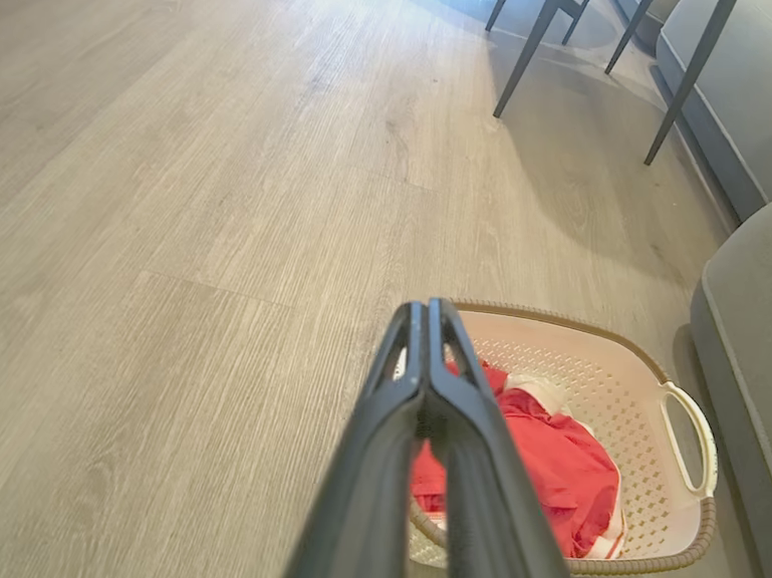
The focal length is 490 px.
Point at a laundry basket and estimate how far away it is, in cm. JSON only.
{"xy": [622, 393], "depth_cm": 54.0}
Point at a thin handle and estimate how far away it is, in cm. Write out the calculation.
Location: (703, 491)
Edge pixels: (671, 382), (711, 495)
Span in the image = √((711 − 671)² + (495 − 382)²) = 120 px
True span ≈ 10.5 cm
Distance from the camera = focal length × true span / span in the image = 490 × 10.5 / 120 = 42.9 cm
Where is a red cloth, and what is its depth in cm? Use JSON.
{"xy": [568, 464], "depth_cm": 50.1}
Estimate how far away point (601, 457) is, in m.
0.519
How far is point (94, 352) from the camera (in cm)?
49.9
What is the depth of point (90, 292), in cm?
54.9
